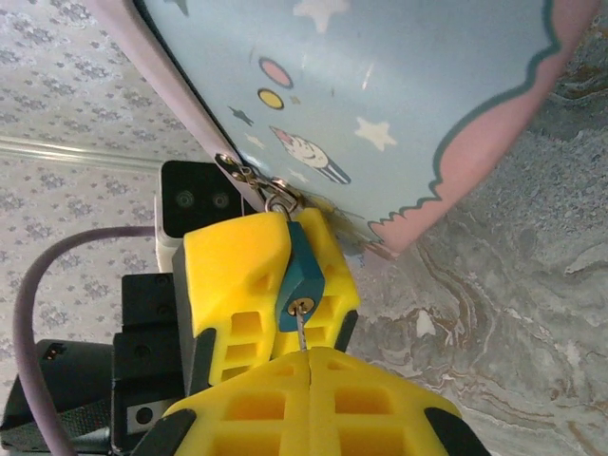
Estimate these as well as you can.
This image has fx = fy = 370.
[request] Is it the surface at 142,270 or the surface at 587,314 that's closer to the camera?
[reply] surface at 587,314
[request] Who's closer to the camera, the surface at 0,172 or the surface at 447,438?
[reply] surface at 447,438
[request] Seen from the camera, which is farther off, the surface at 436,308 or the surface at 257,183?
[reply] surface at 436,308
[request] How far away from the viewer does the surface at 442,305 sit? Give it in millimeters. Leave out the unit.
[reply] 232
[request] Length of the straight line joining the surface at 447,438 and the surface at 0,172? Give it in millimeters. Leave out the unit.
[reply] 985
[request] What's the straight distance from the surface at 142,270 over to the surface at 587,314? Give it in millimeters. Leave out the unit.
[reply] 780
